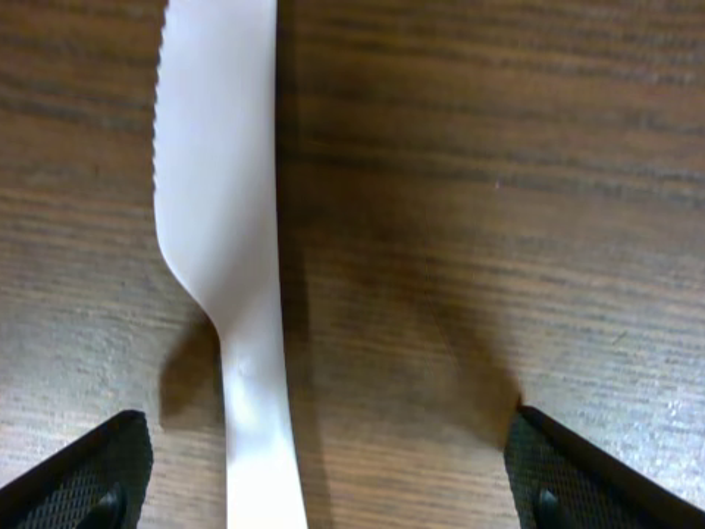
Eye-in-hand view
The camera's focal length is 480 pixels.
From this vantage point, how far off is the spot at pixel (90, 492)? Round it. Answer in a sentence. The spot at pixel (90, 492) sits 0.07 metres from the camera.
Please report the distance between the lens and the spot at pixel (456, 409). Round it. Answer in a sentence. Along the camera's viewing axis, the spot at pixel (456, 409) is 0.10 metres out.
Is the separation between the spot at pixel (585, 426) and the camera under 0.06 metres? nope
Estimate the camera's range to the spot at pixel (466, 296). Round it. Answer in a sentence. The camera sees the spot at pixel (466, 296) at a depth of 0.09 metres.
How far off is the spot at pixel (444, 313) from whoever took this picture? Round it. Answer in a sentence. The depth of the spot at pixel (444, 313) is 0.09 metres.
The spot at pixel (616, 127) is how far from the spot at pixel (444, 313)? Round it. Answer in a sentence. The distance of the spot at pixel (444, 313) from the spot at pixel (616, 127) is about 0.04 metres.
